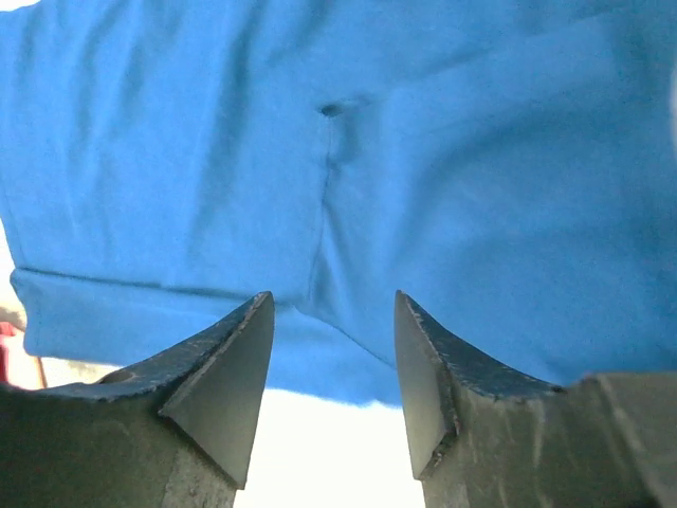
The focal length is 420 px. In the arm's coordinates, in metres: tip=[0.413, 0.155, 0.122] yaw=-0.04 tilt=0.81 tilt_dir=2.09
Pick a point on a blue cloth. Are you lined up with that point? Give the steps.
Blue cloth: at (469, 156)
Going straight down, the gripper lands at: (427, 250)
Error right in the image ~ 0.021 m
Error up in the image ~ 0.053 m
Image right, in the arm's axes = (cos(yaw), sin(yaw)) = (cos(-0.04), sin(-0.04)) = (0.999, -0.040)
Image up, in the arm's axes = (-sin(yaw), cos(yaw)) = (0.040, 0.999)
Move = error right * image right + error up * image up = 0.021 * (0.999, -0.040) + 0.053 * (0.040, 0.999) = (0.023, 0.052) m
New position = tip + move = (0.413, 0.155) + (0.023, 0.052) = (0.436, 0.207) m
Length of the move = sqrt(0.023**2 + 0.052**2) = 0.057 m
Lined up (within 0.02 m)? 0.057 >= 0.02, so no
